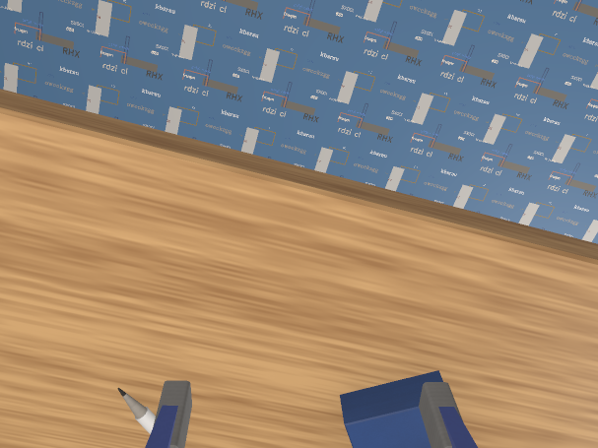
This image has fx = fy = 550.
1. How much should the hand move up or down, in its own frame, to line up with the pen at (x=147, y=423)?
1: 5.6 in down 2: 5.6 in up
1
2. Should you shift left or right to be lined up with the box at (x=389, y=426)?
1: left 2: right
2
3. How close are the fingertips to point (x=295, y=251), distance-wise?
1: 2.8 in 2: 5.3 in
2
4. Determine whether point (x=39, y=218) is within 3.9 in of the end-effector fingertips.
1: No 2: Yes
1
